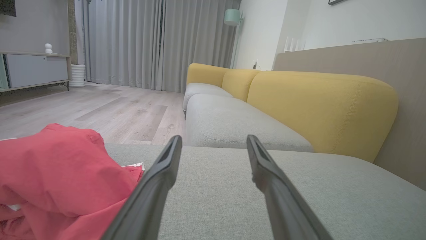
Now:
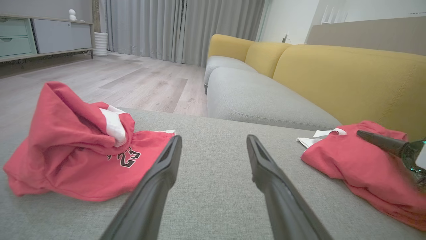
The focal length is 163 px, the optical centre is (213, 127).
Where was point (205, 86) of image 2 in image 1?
[184, 112]
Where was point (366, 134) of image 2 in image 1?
moved
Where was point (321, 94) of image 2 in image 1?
[289, 114]
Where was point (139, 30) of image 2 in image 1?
[118, 61]
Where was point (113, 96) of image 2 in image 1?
[89, 127]
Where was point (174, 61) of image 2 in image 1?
[154, 89]
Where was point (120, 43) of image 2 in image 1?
[98, 74]
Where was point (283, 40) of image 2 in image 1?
[254, 66]
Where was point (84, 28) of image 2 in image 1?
[61, 61]
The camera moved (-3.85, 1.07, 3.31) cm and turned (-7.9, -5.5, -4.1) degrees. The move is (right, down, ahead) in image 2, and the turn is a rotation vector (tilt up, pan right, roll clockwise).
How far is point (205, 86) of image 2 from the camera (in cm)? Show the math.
Match in image 1: (184, 112)
Lens distortion: small
Corrected for the turn = (184, 112) rotated by (7.9, 5.5, 4.1) degrees = (201, 88)
Parallax in x = 201 − 205 = -4 px, too small to triangulate
Estimated depth ≈ 181.3 cm
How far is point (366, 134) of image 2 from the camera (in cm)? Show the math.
Match in image 1: it moved, so can't triangulate
Estimated depth ≈ 27.8 cm
